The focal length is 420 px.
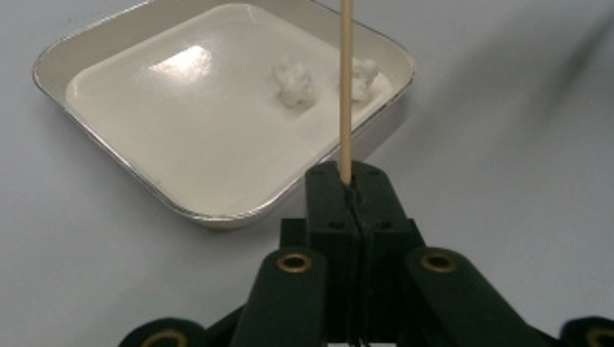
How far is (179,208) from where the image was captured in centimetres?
15.1

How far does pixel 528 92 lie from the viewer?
239 millimetres

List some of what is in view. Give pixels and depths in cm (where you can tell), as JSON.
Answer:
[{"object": "thin wooden skewer", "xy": [346, 66]}, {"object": "tray", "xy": [98, 48], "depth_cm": 22.4}]

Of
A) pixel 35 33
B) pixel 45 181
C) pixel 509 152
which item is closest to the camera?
pixel 45 181

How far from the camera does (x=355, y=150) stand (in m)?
0.20

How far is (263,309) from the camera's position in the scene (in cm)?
6.0

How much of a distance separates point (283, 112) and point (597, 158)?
15.9 centimetres

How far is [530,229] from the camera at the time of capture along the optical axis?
17.9 centimetres

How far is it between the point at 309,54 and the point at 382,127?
67 millimetres

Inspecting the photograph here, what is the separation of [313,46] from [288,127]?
0.07 m

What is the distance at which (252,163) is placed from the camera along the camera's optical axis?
190 millimetres

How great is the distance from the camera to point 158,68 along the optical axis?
228 millimetres

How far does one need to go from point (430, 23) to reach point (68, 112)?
0.23m

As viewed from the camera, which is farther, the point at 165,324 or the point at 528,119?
the point at 528,119

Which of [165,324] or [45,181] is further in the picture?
[45,181]

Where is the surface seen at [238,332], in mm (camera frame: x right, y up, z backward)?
(-9, -21, -56)

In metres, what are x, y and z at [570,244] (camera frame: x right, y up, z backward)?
(0.110, -0.030, -0.175)

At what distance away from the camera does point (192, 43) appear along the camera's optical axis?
245mm
